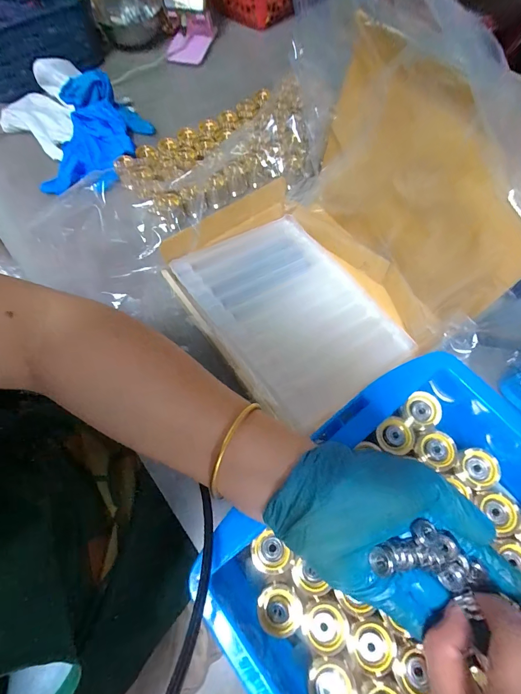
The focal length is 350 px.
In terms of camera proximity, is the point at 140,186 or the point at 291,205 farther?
the point at 140,186

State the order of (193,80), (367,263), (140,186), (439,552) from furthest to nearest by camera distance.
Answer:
1. (193,80)
2. (140,186)
3. (367,263)
4. (439,552)

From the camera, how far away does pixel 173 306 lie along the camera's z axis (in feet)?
1.193

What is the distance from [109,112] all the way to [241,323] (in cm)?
36.2

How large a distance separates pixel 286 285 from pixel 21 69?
1.665ft

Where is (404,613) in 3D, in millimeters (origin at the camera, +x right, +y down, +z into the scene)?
(83, 154, 202)

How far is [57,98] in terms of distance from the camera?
50.6cm

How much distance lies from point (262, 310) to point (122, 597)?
274 millimetres

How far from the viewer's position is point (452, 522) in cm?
20.1

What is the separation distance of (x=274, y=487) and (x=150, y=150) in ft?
1.520

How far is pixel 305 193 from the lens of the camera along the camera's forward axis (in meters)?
0.397

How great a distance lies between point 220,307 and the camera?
0.344 meters

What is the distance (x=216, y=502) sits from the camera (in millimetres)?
226

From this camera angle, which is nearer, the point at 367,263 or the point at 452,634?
the point at 452,634

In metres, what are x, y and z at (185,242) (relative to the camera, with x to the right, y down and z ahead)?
(-0.080, -0.112, 0.377)

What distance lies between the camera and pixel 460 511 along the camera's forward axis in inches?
7.76

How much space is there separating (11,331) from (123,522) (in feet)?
0.678

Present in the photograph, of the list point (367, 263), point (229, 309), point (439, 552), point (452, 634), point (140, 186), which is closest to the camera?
point (452, 634)

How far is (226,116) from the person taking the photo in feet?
1.542

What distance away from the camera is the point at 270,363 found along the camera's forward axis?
0.323 meters

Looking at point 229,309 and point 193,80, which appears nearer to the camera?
point 229,309

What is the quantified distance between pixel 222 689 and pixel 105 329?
2.927 ft

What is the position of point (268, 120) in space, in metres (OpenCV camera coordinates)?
(0.011, -0.302, 0.468)
